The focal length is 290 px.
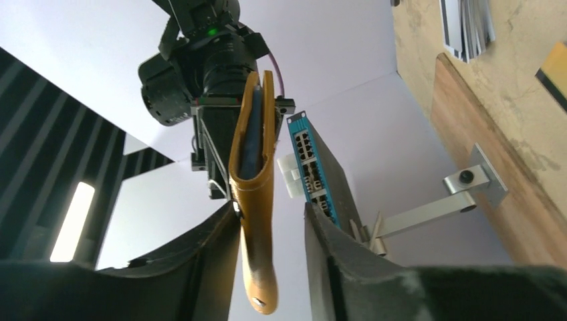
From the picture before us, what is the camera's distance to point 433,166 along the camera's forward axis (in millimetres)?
769

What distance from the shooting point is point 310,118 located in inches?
40.06

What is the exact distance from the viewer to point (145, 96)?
0.298 meters

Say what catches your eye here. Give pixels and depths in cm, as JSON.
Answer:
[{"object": "credit cards", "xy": [465, 27], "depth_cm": 37.5}]

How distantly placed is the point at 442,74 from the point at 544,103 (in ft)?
0.807

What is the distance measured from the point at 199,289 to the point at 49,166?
340.9cm

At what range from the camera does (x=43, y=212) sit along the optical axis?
2488 millimetres

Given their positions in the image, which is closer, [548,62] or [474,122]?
[548,62]

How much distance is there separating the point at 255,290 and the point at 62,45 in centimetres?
86.5

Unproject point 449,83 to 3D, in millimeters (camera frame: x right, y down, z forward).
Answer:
(303, -148, 534)

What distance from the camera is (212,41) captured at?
28.4 cm

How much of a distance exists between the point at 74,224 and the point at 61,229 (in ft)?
0.377

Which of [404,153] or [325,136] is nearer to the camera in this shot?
[404,153]

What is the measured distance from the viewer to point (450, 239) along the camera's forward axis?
2.170ft

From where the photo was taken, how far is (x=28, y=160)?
2.532 m

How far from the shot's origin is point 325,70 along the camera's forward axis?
36.41 inches

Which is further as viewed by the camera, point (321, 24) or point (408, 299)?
point (321, 24)

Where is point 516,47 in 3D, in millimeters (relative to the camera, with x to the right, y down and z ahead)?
(272, -138, 338)
